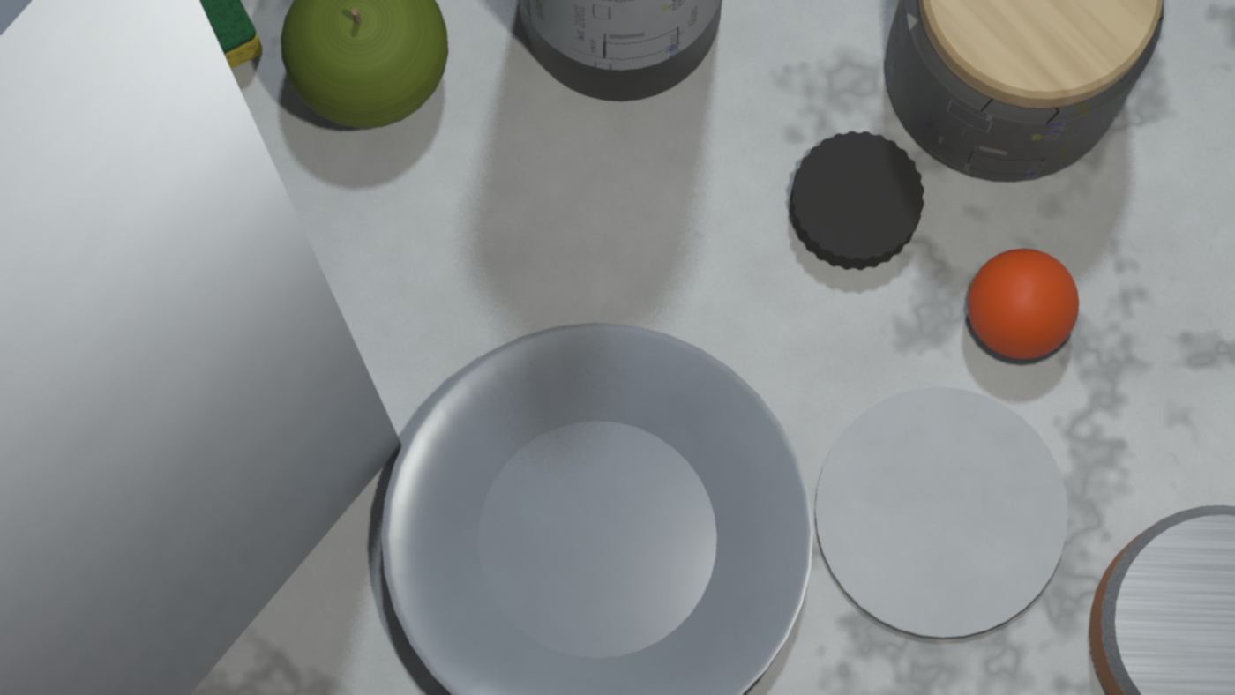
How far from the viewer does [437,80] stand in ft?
3.36

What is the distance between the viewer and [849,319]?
1037 millimetres

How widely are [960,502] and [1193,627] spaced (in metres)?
0.10

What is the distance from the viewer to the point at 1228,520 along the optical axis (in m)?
0.99

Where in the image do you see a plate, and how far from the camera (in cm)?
(597, 521), 101.8 cm

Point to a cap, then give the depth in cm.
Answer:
[856,200], 102.8 cm

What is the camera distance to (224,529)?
2.859 feet

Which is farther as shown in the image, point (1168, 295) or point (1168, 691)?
point (1168, 295)

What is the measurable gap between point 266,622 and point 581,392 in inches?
5.51

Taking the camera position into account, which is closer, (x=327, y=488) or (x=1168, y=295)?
(x=327, y=488)

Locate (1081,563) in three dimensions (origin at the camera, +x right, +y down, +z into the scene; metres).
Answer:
(0.167, 0.078, 1.019)

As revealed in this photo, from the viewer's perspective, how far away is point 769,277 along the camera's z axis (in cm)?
104.0

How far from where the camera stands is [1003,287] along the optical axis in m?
1.00

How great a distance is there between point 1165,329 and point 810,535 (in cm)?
15.5

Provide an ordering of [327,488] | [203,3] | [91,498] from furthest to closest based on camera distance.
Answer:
[203,3], [327,488], [91,498]

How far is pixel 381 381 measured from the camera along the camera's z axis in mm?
1033

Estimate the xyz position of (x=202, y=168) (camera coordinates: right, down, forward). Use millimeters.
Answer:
(-89, -39, 608)

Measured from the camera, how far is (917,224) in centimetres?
103.3

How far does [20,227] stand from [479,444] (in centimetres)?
48.8
